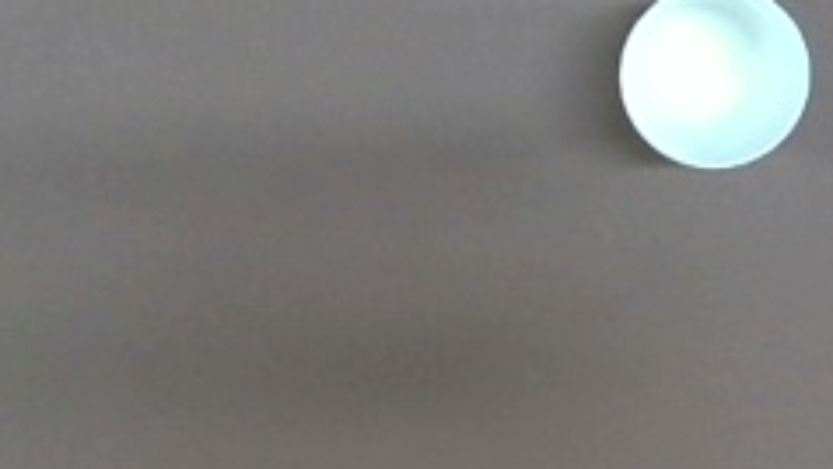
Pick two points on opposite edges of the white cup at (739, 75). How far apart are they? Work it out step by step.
Real size ≈ 7.9 cm
Endpoints: (621, 75), (810, 75)
Size in pixels = 810 − 621 = 189 px
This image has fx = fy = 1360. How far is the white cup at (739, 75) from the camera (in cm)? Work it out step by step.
Distance from the camera = focal length × real size / size in pixels = 1360 × 7.9 / 189 = 56.8 cm
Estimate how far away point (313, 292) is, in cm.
67.0
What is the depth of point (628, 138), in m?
0.644
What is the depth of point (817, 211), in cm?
64.4
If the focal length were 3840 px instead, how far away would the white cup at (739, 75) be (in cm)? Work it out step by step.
Distance from the camera = focal length × real size / size in pixels = 3840 × 7.9 / 189 = 160.5 cm
